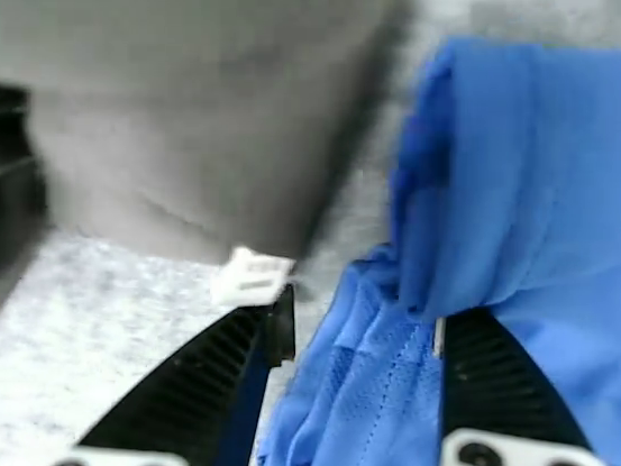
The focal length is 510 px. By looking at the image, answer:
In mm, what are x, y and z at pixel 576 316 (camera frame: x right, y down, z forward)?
(58, 18, 112)

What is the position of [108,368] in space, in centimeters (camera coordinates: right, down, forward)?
(-5.7, 3.8, 14.6)

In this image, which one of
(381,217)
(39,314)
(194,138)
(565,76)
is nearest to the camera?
(194,138)

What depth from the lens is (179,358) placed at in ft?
0.330

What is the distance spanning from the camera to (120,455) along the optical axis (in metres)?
0.076

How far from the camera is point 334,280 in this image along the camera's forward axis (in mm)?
123

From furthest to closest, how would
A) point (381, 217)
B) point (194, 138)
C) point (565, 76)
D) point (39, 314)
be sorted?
1. point (39, 314)
2. point (381, 217)
3. point (565, 76)
4. point (194, 138)

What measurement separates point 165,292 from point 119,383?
0.041 metres

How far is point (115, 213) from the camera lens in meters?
0.085

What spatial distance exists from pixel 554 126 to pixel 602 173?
1.4cm

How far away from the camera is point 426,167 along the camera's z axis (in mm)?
100

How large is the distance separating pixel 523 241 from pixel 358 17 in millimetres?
58

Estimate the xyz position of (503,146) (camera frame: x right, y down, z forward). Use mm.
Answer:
(34, -15, 90)

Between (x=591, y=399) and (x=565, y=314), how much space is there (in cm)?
2.9

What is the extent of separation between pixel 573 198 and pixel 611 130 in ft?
0.046

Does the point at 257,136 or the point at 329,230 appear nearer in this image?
the point at 257,136

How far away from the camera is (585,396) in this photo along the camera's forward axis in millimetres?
125

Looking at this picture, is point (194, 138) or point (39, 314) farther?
point (39, 314)

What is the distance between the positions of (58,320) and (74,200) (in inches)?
2.42

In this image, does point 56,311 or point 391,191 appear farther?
point 56,311

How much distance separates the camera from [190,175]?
7.1cm

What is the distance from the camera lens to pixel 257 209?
8.1 centimetres

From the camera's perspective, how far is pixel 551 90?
0.088m
